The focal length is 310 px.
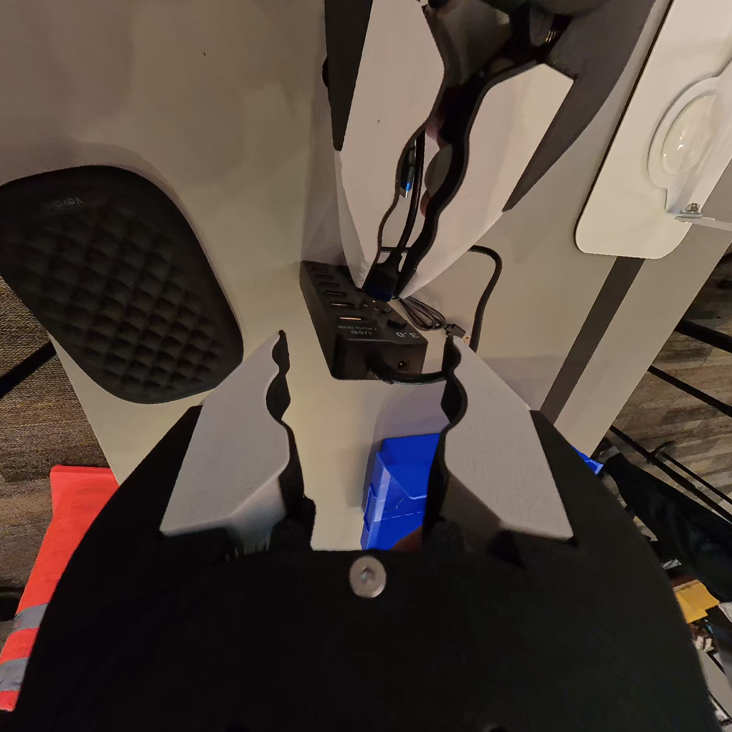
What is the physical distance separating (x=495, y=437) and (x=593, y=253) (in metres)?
0.39

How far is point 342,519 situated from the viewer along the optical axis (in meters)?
0.49

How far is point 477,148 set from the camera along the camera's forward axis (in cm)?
10.8

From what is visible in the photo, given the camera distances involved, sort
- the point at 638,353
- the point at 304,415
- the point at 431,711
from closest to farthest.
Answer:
the point at 431,711
the point at 304,415
the point at 638,353

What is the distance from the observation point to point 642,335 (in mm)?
451

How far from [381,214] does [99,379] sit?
0.920 feet

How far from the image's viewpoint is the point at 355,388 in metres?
0.36

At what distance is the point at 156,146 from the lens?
0.692ft

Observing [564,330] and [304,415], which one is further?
[564,330]

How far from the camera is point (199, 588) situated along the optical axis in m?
0.05

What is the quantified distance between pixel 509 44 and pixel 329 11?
0.203 feet

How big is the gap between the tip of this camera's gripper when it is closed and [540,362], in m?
0.36

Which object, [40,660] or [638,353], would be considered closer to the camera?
[40,660]

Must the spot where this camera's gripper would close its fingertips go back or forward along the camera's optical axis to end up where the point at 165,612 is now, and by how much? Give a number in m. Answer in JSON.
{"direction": "back", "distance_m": 0.107}

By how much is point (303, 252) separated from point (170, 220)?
99 millimetres

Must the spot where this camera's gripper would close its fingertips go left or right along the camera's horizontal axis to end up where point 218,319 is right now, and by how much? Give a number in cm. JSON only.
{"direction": "left", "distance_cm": 12.7}

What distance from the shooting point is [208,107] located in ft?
0.68

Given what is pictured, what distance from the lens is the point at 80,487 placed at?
1.12m

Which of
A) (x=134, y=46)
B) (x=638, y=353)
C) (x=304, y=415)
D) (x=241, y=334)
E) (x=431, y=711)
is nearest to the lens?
(x=431, y=711)

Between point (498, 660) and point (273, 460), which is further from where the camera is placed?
point (273, 460)

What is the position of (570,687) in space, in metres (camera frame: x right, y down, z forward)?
(0.026, 0.041, 0.039)

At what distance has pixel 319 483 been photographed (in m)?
0.43

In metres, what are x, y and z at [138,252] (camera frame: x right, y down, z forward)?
(-0.165, -0.082, 0.223)

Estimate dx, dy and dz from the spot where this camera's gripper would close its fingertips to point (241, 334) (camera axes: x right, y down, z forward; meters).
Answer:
(-0.120, -0.015, 0.143)

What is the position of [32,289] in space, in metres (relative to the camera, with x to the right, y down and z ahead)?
(-0.235, -0.054, 0.216)

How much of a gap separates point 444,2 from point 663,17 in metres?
0.32

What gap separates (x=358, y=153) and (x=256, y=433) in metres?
0.10
